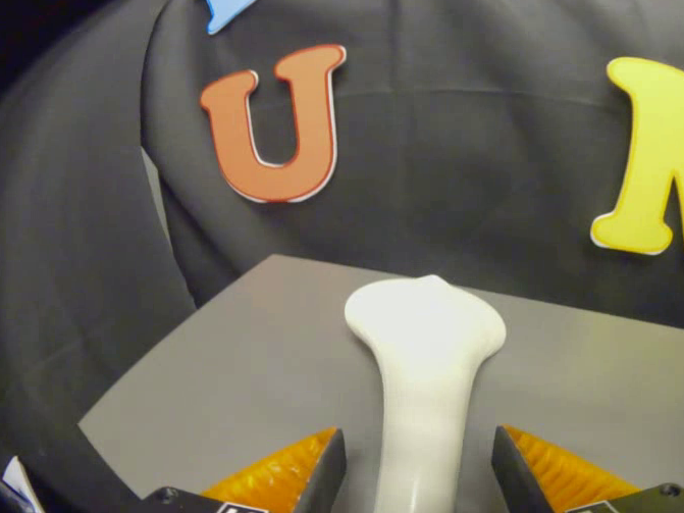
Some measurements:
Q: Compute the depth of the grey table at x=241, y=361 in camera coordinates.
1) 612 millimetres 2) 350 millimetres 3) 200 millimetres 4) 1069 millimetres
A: 3
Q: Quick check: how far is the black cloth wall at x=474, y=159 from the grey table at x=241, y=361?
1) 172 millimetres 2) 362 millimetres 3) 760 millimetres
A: 2
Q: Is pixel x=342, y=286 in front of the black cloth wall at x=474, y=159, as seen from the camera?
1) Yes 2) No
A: 1
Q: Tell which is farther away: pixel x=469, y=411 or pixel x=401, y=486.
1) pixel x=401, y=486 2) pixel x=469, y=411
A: 2
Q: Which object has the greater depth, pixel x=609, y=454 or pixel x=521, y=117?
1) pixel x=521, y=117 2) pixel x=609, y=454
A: 1
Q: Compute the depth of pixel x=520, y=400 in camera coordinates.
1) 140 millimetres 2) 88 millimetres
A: 1
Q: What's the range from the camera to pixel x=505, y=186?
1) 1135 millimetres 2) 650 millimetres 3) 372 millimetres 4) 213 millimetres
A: 3
